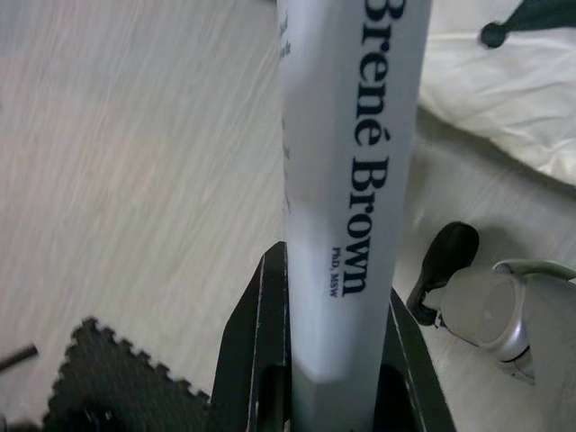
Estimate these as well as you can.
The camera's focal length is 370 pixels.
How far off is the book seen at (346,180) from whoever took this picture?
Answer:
~51 millimetres
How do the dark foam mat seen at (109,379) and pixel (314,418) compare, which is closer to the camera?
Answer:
pixel (314,418)
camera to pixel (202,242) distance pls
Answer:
~747 millimetres
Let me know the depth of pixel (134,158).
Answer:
~776 millimetres
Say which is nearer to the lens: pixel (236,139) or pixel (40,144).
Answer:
pixel (236,139)
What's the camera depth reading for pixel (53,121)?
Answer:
~842 millimetres
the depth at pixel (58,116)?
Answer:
~837 millimetres
